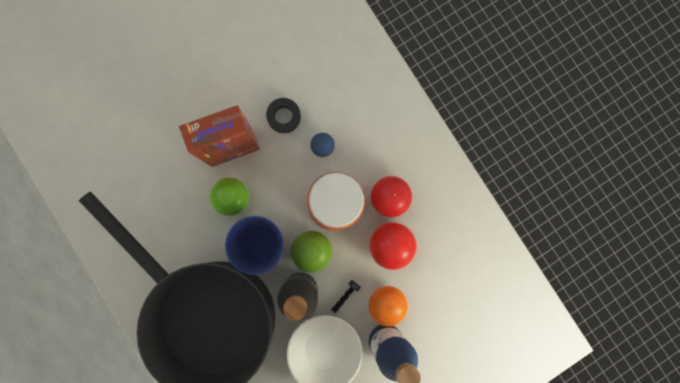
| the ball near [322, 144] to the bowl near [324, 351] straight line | 13.9 inches. |
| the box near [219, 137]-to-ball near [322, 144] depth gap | 5.4 inches. |
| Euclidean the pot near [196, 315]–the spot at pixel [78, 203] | 11.1 inches. |
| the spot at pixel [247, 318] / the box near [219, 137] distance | 13.0 inches. |
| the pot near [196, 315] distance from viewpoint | 35.0 inches. |
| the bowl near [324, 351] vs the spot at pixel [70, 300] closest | The bowl near [324, 351]. |
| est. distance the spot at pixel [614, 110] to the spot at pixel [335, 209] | 62.5 inches. |
